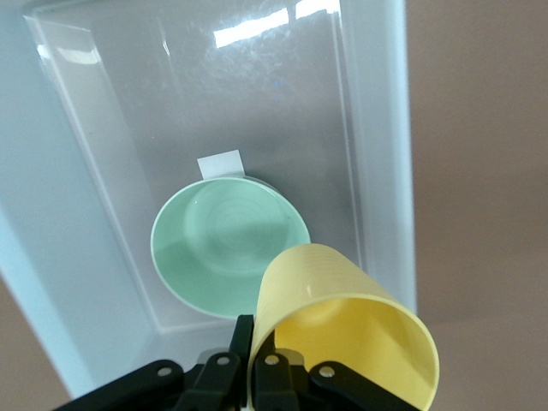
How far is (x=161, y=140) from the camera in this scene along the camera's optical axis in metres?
0.266

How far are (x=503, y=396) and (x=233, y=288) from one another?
12.84 inches

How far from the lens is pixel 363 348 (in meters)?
0.173

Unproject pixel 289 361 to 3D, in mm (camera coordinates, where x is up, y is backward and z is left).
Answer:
(-58, -125, -5)

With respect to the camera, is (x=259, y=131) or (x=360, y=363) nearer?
(x=360, y=363)

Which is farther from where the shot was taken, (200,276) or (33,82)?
(200,276)

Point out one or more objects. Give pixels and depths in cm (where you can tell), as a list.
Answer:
- bowl (223, 248): 30.1 cm
- cup (342, 318): 19.7 cm
- small white label (219, 165): 27.2 cm
- clear bin (110, 214)

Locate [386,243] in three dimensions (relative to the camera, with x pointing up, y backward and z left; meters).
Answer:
(-0.027, -0.260, -0.086)

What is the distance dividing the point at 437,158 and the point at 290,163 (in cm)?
11.9

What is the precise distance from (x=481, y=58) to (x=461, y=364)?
299 millimetres

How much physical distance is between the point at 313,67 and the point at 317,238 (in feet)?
0.462

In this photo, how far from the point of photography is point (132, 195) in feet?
0.929

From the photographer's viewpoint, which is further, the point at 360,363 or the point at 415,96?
the point at 415,96

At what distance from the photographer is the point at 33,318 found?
0.693 feet

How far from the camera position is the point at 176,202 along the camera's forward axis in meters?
0.267

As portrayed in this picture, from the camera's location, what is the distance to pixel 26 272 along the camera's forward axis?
8.25 inches

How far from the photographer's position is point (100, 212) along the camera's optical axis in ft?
0.929

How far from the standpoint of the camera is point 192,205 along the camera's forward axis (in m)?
0.286
